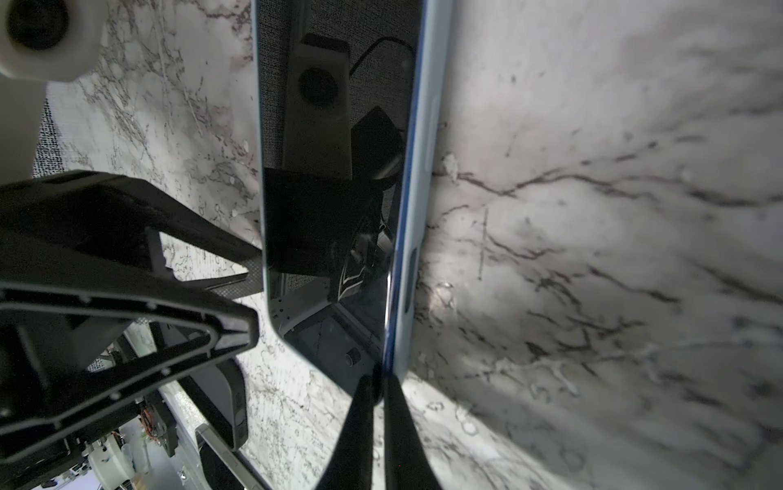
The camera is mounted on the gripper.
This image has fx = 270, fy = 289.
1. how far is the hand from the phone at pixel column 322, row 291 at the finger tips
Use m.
0.043 m.
